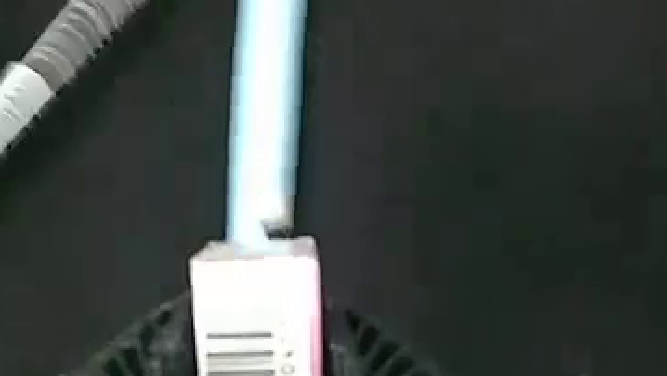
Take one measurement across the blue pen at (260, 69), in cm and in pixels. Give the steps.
True size ≈ 1.6 cm
Edge pixels: (233, 68), (302, 72)
Size in the image = √((302 − 233)² + (72 − 68)²) = 69 px
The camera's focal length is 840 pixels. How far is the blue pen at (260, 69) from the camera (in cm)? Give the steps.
Distance = focal length × true size ÷ size in the image = 840 × 1.6 ÷ 69 = 19.5 cm
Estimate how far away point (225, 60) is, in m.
0.202
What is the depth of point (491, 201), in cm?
20.1
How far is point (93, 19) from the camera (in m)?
0.199
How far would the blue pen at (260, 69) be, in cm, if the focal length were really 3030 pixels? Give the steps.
Distance = focal length × true size ÷ size in the image = 3030 × 1.6 ÷ 69 = 70.3 cm
